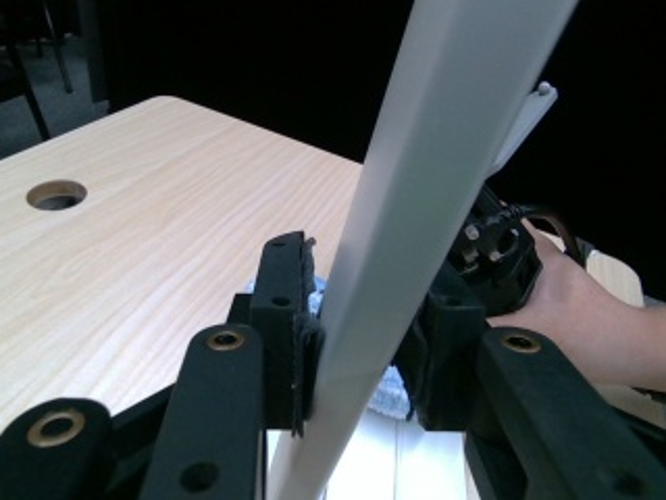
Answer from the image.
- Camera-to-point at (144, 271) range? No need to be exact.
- 34 centimeters
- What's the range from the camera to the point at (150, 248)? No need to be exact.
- 37 centimeters
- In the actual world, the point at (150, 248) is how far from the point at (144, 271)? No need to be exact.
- 3 centimeters
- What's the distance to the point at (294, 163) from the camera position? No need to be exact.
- 51 centimeters
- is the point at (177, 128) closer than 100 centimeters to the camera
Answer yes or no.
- Yes
